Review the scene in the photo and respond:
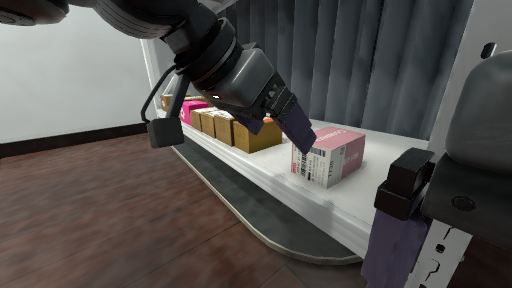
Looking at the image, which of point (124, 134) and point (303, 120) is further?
point (124, 134)

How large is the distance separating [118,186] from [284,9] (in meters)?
1.071

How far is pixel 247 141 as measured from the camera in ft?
1.577

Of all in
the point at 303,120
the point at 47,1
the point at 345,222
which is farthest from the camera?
the point at 345,222

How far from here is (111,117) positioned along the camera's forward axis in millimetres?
1244

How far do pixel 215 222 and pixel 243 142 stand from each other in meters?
0.238

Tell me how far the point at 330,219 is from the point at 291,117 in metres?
0.193

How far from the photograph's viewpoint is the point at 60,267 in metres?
0.399

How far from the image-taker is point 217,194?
618mm

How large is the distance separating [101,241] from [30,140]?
3.611 ft

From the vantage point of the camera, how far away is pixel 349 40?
718mm

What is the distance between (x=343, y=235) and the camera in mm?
273

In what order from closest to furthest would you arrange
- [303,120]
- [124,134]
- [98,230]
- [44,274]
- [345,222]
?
1. [303,120]
2. [345,222]
3. [44,274]
4. [98,230]
5. [124,134]

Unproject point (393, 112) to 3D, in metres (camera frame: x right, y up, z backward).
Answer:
(0.489, 0.112, -0.646)

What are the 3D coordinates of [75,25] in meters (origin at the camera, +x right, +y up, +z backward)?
(-1.031, 0.677, -1.037)

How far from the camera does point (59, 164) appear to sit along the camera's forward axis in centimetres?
89.8

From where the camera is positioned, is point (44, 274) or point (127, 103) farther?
point (127, 103)

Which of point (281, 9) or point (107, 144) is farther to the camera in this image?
point (107, 144)

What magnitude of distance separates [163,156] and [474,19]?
1.058 m

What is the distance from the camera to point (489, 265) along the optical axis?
1.237ft

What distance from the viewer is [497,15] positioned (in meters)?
0.127

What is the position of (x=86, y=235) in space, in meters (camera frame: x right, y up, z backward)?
(-0.448, -0.242, -0.480)

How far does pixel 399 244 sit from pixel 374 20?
32.11 inches
